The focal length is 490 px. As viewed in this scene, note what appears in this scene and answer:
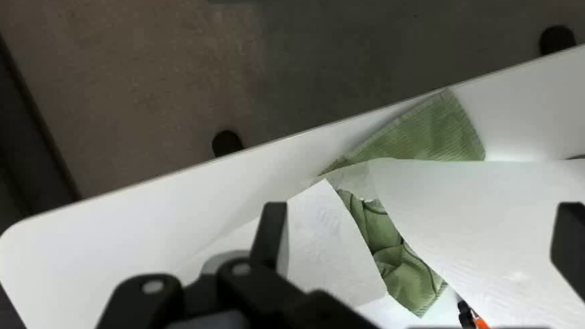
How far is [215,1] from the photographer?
1397mm

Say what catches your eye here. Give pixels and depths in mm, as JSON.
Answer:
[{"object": "green cloth", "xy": [411, 280], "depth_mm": 610}]

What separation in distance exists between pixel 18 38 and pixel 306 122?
2.876ft

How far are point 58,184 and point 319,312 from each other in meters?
1.56

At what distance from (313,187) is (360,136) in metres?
0.09

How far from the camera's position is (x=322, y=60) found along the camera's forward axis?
4.584 ft

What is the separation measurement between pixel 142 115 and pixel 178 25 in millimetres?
293

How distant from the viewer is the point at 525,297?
1.397 feet

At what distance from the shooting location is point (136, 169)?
159.0cm

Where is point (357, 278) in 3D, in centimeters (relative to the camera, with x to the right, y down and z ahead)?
(7.9, 13.7, 58.9)

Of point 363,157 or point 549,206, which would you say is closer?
point 549,206

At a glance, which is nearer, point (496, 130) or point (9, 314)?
point (496, 130)

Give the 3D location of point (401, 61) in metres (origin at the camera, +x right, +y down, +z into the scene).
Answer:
(0.305, -0.289, 1.364)

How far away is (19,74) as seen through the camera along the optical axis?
1.55m

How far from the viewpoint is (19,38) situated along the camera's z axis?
1.52 meters

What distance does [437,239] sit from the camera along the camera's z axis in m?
0.51

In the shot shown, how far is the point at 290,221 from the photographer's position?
1.992 feet
